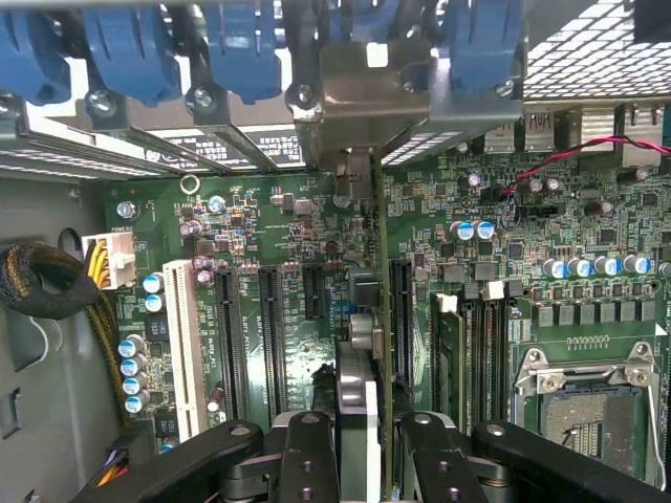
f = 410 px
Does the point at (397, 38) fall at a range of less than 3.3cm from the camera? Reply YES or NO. NO
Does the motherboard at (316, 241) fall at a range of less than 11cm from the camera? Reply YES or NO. NO
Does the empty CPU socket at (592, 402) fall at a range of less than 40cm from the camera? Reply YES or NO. YES
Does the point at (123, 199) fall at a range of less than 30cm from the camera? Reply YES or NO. YES
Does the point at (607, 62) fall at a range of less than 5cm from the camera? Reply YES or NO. NO
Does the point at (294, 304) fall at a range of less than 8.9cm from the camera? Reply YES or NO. NO
